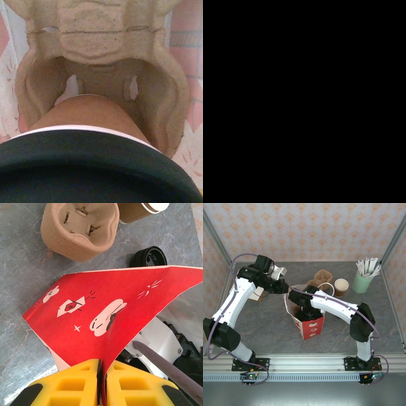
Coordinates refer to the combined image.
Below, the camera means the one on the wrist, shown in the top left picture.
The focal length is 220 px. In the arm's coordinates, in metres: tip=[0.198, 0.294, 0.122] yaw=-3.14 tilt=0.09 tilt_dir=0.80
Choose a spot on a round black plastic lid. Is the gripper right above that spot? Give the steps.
Round black plastic lid: at (82, 198)
Spot straight below the gripper: (86, 97)
Offset right in the picture ≈ 0.002 m
Offset up in the picture ≈ 0.031 m (measured in the arm's xy plane; from this camera angle, the point appears below the landing spot)
Picture right, in the arm's axes = (cos(yaw), sin(yaw)) = (cos(-3.14), sin(-3.14)) = (-1.000, -0.002)
Picture up, in the arm's axes = (-sin(yaw), cos(yaw)) = (0.002, -1.000)
Move = offset right · picture right + offset up · picture up = 0.002 · (-1.000, -0.002) + 0.031 · (0.002, -1.000) = (-0.002, -0.031) m
Goal = tip + move = (0.198, 0.294) + (-0.002, -0.031) = (0.196, 0.263) m
Length of the move = √((-0.002)² + (-0.031)²) = 0.031 m
Lined up (within 0.02 m)? 0.031 ≥ 0.02, so no
